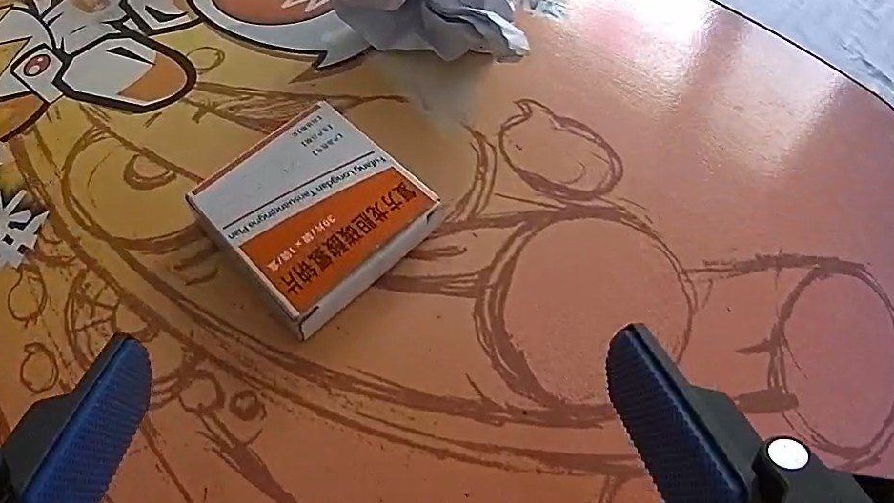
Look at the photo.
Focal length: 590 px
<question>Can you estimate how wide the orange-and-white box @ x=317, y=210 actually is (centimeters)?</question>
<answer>5.0 cm</answer>
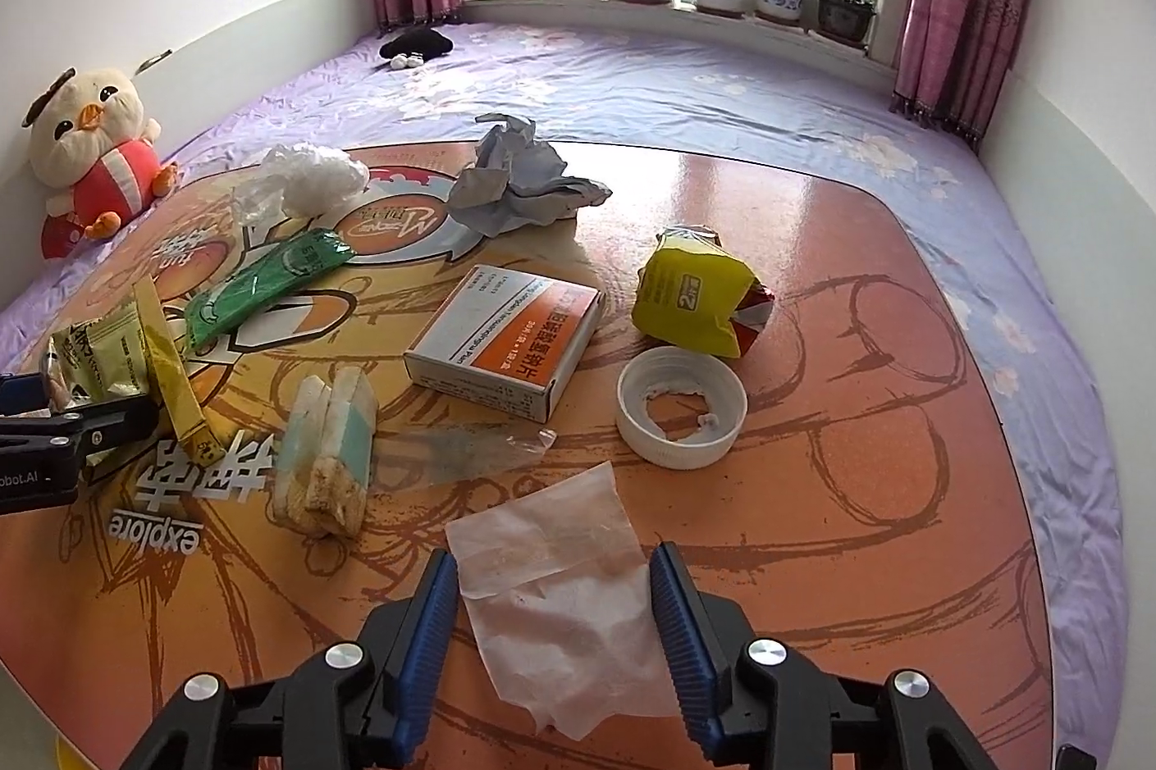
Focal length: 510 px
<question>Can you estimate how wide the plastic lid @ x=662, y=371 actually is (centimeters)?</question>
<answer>4.0 cm</answer>
